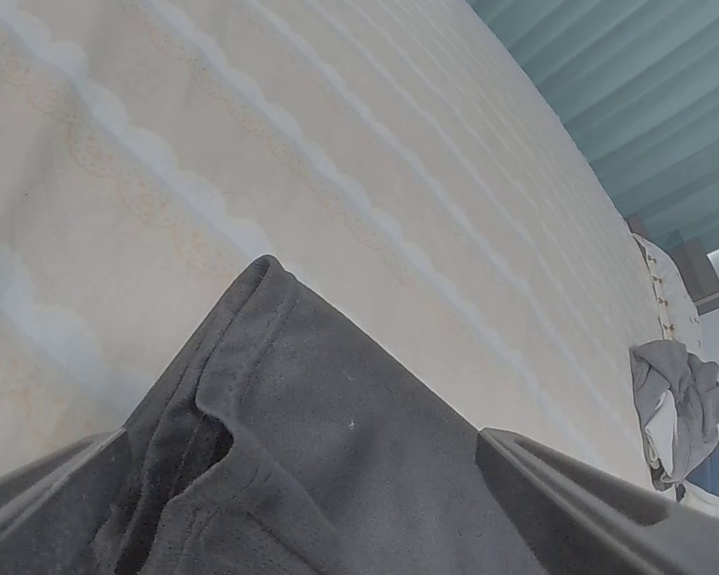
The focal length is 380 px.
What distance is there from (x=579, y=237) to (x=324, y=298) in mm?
556

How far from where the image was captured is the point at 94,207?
11.3cm

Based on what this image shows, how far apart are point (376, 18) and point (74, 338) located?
0.419 meters

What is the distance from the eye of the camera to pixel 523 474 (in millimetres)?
77

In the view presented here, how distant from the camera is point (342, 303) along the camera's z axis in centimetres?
18.1

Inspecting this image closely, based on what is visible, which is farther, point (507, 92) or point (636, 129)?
point (636, 129)

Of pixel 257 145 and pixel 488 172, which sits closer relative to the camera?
pixel 257 145

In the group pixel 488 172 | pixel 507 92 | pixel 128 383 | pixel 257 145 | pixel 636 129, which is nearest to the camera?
pixel 128 383

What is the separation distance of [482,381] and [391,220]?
0.117 m

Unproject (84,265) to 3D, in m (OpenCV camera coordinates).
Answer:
(-0.091, -0.006, 0.105)

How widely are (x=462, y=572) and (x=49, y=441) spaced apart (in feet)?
0.618

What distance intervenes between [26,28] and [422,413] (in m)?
0.265

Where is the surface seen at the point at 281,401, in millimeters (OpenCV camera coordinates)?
(-29, 44, 141)

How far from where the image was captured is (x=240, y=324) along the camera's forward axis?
0.140m

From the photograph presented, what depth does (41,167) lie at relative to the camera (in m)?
0.101

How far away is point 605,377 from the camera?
43.4cm

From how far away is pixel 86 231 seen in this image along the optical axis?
10.8cm

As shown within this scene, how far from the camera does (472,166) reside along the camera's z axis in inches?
14.12

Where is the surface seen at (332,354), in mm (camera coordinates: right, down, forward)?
(-12, 29, 165)

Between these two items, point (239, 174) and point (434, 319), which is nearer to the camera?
point (239, 174)

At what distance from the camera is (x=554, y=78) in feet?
3.998

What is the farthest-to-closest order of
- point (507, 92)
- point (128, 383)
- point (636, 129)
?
1. point (636, 129)
2. point (507, 92)
3. point (128, 383)

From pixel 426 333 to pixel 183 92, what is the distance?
0.596 feet
